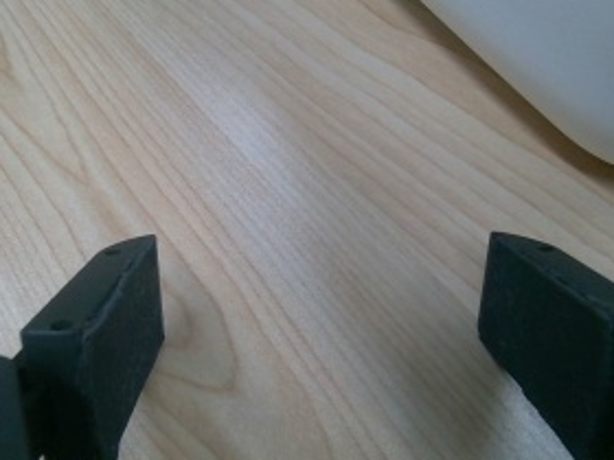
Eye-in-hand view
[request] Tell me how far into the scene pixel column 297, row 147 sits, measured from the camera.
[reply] 129mm
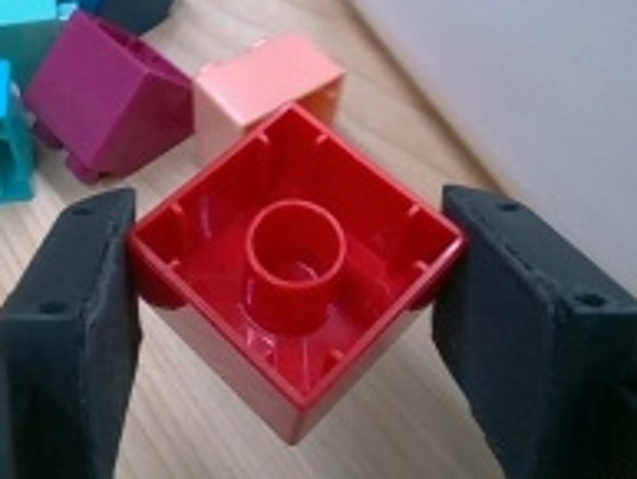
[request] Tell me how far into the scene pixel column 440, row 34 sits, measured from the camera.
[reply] 182mm
